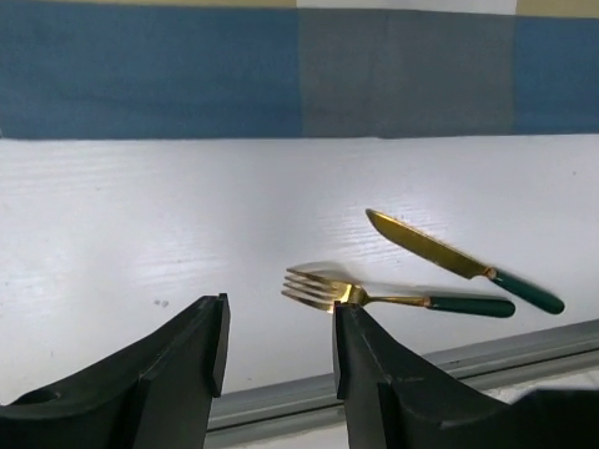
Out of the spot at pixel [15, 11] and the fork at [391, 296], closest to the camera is the spot at pixel [15, 11].
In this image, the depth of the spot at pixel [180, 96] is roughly 273 mm.
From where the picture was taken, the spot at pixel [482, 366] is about 410 mm away.
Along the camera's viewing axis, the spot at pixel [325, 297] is 335 mm out.
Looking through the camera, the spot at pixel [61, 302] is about 302 mm away.
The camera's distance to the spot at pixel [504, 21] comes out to 306 mm.
